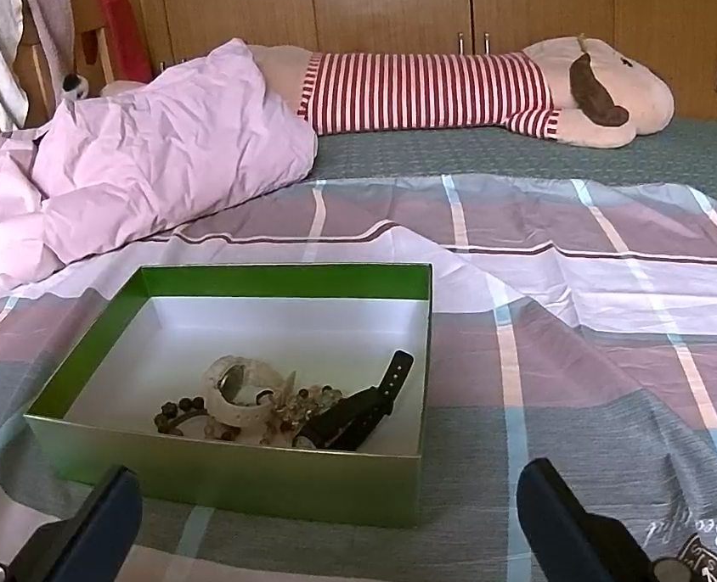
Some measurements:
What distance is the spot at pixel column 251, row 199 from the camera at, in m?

0.771 meters, roughly.

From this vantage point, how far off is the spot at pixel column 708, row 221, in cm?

Around 62.6 centimeters.

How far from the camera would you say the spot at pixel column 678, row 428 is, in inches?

12.6 inches from the camera.

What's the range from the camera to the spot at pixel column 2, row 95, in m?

Close to 0.685 meters.

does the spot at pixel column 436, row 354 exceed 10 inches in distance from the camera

Yes.

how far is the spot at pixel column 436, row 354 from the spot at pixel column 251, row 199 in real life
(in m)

Best guess: 0.442 meters.

